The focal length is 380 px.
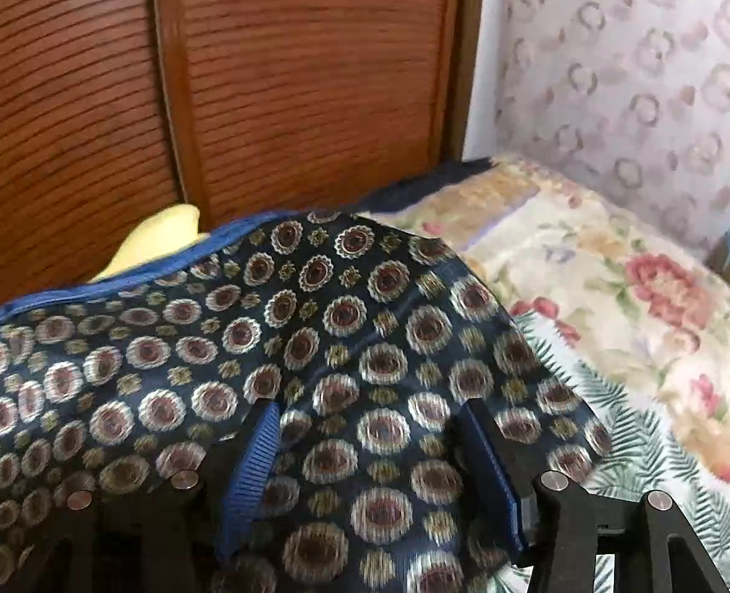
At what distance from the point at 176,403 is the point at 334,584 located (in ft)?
0.288

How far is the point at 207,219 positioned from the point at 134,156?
18.3 cm

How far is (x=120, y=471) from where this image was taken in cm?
10.1

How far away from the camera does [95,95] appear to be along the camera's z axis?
0.397 metres

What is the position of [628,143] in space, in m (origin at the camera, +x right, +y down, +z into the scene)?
(1.109, -0.659, 1.230)

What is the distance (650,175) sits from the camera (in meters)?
1.213

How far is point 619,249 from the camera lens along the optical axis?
772 millimetres

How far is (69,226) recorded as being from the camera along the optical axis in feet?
1.540

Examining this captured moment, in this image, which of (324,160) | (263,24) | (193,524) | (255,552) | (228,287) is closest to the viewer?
(193,524)

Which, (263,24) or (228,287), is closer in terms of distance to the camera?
(228,287)

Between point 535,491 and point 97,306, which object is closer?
point 535,491

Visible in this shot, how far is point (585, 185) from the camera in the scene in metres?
1.482

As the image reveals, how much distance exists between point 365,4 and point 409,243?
0.707 metres

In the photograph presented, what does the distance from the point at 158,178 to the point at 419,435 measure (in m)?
0.621

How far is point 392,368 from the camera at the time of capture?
12.0 cm

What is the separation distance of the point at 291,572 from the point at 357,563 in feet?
0.057

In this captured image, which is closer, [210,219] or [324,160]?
[210,219]

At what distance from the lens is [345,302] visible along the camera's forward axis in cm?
14.0

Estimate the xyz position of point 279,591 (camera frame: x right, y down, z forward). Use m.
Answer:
(-0.022, 0.074, 0.073)

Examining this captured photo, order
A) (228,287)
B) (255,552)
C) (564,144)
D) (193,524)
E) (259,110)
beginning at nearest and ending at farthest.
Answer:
(193,524) → (255,552) → (228,287) → (259,110) → (564,144)

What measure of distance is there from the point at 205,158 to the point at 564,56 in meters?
1.560

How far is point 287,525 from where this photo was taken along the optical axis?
0.281ft

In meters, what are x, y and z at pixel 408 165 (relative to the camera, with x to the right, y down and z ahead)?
(0.111, -0.338, 0.940)
